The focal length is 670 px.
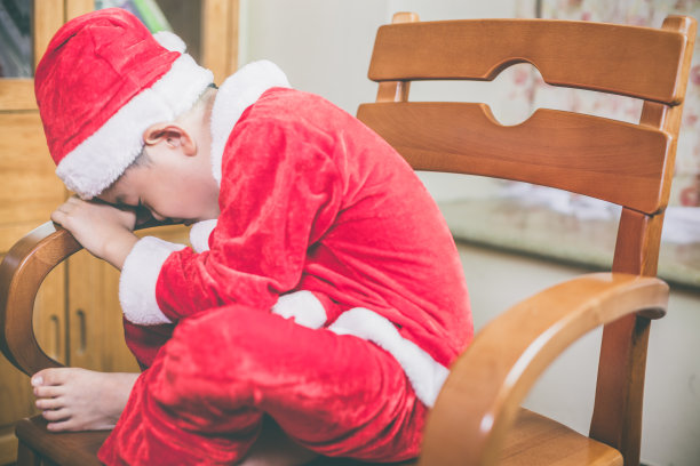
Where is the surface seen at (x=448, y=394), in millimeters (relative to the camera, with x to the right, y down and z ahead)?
(56, 91, 379)

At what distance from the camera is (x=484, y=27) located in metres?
0.85

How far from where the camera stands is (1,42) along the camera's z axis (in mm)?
1258

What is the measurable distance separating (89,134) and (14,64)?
70 cm

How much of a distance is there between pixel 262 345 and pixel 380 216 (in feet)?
0.71

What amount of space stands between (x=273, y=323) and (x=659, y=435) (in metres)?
0.93

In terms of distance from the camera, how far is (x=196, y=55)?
1482 millimetres

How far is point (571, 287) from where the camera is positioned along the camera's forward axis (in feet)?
1.61

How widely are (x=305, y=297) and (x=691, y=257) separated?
0.83 metres

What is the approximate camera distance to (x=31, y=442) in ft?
2.23

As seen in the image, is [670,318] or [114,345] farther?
[114,345]

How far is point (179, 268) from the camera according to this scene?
0.68 meters

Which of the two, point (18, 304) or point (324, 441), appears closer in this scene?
point (324, 441)

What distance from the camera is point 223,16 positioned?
1.48 meters

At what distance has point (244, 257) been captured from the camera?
623 mm

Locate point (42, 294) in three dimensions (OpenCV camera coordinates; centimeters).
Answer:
(-61, 12, 133)

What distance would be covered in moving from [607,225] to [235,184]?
3.35 feet

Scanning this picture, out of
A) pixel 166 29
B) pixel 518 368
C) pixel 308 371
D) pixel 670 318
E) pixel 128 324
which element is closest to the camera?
pixel 518 368

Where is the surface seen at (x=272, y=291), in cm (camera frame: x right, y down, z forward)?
(-7, 6, 64)

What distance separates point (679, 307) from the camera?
112 centimetres

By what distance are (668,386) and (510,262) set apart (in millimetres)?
357

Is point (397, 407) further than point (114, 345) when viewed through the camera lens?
No

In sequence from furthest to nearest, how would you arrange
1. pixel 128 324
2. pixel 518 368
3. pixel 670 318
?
1. pixel 670 318
2. pixel 128 324
3. pixel 518 368
